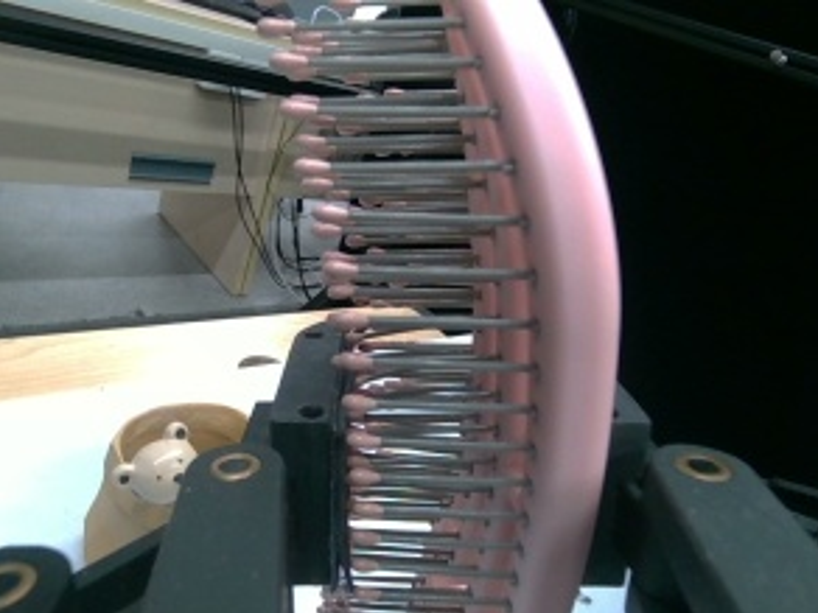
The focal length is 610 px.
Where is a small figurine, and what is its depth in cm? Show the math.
Pixel: (149, 474)
Edge pixels: (135, 492), (191, 446)
Span in pixels = √((191 - 135)² + (492 - 446)²) = 72 px
Real span ≈ 2.8 cm
Depth = focal length × real span / span in pixels = 610 × 2.8 / 72 = 23.7 cm
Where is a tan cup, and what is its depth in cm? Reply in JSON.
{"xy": [121, 516], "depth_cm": 26.9}
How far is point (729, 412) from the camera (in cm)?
113.5
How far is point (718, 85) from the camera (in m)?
1.06
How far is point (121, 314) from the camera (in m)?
1.56
